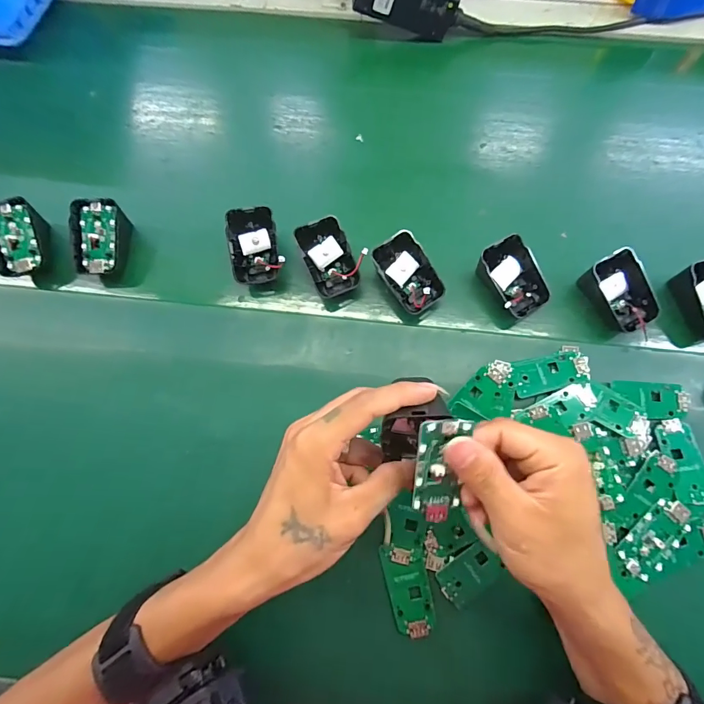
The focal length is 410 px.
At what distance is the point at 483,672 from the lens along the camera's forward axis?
0.975 feet

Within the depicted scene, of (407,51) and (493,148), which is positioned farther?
(493,148)

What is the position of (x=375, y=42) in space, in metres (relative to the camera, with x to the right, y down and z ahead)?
(0.032, -0.416, 0.523)

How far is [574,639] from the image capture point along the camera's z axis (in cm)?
24.5

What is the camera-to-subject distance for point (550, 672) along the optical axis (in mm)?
277

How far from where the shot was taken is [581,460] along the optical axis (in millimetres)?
220

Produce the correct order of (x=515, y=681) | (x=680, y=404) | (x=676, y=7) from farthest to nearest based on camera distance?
(x=676, y=7), (x=680, y=404), (x=515, y=681)

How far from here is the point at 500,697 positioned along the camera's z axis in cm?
28.9

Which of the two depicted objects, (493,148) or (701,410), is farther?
(493,148)

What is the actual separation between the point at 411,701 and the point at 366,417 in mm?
223

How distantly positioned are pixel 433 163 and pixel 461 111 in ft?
0.275

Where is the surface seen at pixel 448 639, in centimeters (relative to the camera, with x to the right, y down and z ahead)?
(7.1, 20.8, 30.8)

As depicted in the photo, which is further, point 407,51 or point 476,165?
point 476,165

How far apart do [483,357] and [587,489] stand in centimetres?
15.4

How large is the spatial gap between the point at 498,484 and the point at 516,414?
125 millimetres

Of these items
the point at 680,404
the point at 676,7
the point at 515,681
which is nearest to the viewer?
the point at 515,681

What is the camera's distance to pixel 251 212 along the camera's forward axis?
378 millimetres

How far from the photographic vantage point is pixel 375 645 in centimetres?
31.5

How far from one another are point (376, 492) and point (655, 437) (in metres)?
0.245

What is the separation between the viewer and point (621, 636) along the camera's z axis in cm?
22.3

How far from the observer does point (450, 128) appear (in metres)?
0.596

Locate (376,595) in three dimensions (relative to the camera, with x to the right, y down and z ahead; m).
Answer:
(0.020, 0.182, 0.321)

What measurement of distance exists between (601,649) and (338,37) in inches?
26.50
